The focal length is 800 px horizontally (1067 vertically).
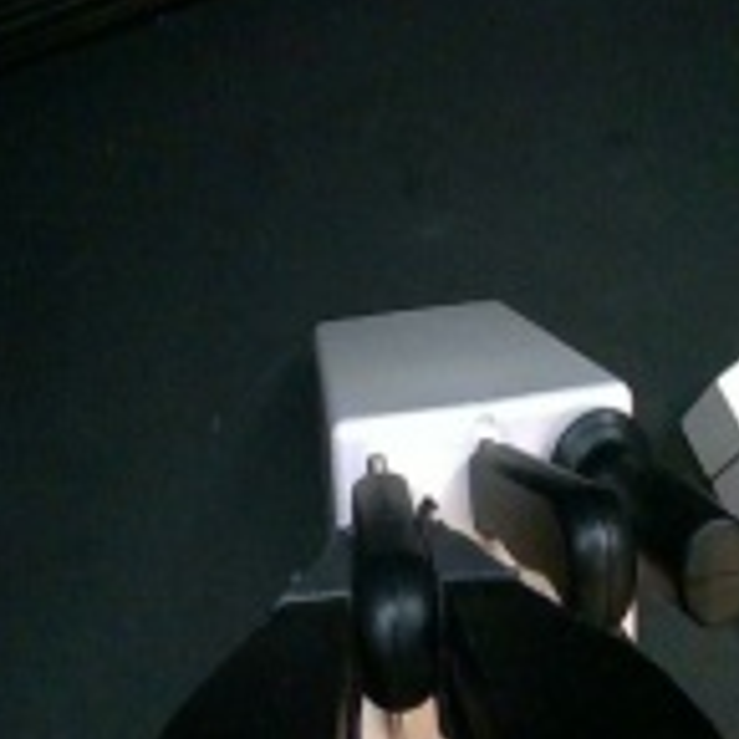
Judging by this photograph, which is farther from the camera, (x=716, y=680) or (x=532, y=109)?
(x=532, y=109)

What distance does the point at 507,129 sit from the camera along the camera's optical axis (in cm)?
35.5

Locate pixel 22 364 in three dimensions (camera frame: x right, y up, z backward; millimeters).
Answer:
(-142, 1, -329)

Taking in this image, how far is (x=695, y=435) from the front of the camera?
308mm

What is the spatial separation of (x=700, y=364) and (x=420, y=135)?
0.14 metres

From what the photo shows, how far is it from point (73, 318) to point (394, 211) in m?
0.14

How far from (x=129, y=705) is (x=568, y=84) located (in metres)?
0.27

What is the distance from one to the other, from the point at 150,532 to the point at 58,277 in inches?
3.74

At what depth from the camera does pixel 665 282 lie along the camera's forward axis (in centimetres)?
33.2

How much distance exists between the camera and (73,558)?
1.002 ft

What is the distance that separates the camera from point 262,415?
0.32m

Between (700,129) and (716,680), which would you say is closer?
(716,680)

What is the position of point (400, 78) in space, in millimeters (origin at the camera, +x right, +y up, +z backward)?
(14, 97, -363)

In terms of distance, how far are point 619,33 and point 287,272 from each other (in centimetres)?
17.2

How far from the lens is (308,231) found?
0.34 metres

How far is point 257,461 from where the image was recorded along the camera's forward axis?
1.033 feet

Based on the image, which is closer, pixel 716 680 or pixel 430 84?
pixel 716 680

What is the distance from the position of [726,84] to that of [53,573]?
0.32 metres

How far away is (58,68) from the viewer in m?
0.37

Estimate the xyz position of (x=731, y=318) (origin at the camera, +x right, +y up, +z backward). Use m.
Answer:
(0.148, 0.015, -0.327)

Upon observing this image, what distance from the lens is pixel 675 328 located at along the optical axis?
32.6 centimetres
